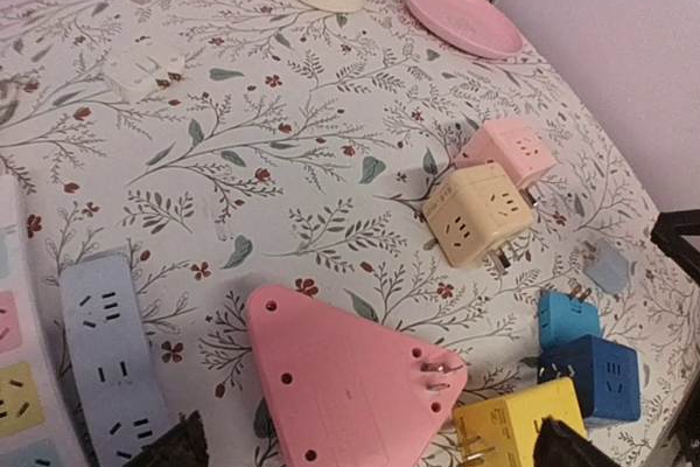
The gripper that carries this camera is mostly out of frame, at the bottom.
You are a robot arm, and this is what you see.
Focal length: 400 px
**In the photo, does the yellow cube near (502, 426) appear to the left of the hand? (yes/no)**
No

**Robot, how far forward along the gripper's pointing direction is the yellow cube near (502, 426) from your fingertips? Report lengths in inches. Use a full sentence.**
The axial distance from the jaws to the yellow cube near (502, 426) is 2.9 in.

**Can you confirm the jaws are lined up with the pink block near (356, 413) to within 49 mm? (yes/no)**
No

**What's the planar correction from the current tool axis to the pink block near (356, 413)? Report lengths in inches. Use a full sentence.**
To line the gripper up with the pink block near (356, 413) in its own frame, it should move 0.3 in to the left and 3.0 in down.

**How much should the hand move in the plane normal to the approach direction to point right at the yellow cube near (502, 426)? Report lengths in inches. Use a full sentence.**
To line the gripper up with the yellow cube near (502, 426) in its own frame, it should move 2.9 in to the right and 3.5 in down.

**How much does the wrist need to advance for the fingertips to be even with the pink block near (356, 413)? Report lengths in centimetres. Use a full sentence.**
In the gripper's forward direction, the gap from the tips to the pink block near (356, 413) measures 7.7 cm.

